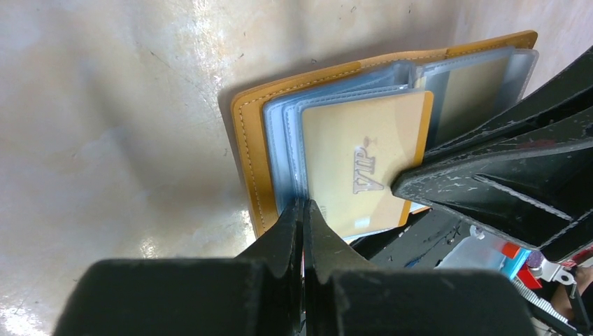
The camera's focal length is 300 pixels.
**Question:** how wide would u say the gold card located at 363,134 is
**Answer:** Somewhere near 2.2 in.

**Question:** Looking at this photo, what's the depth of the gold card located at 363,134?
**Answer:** 5.0 in, roughly.

